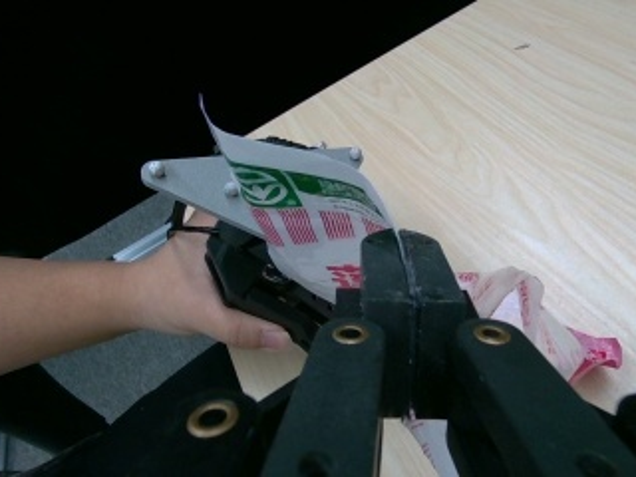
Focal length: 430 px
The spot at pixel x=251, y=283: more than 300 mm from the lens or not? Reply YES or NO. NO.
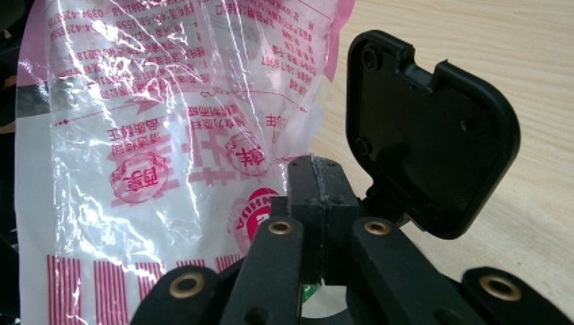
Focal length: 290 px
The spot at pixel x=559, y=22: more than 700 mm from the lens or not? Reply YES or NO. NO.
